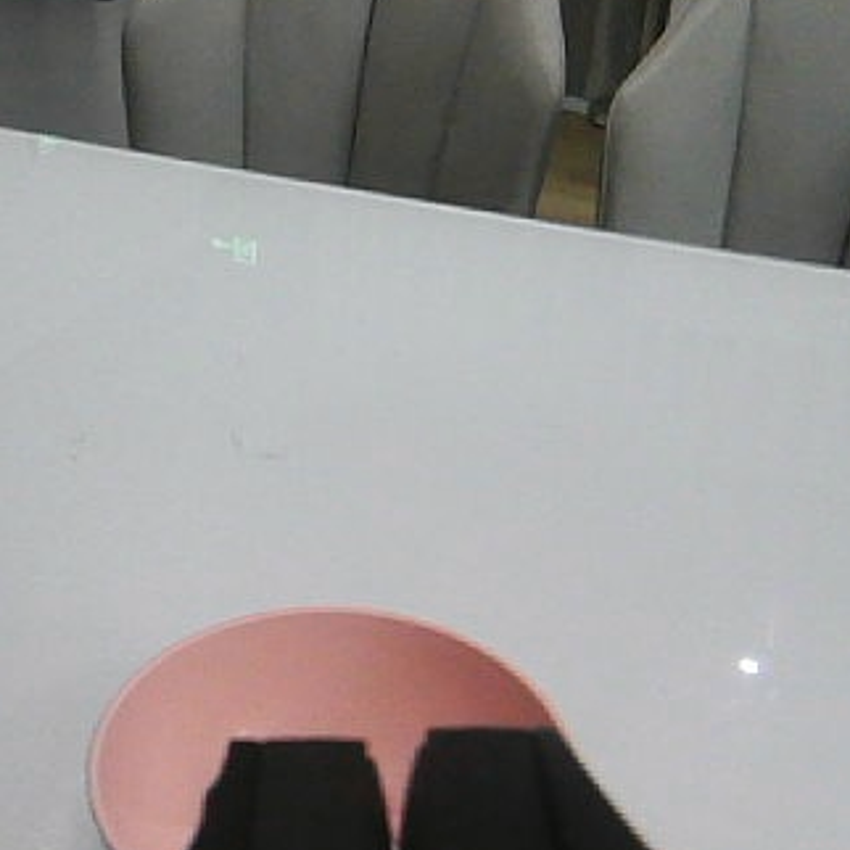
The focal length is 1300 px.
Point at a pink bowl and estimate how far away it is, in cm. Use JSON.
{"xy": [381, 679], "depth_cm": 42.8}
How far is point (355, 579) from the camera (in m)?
0.539
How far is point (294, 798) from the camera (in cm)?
10.0
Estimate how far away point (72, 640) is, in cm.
49.2
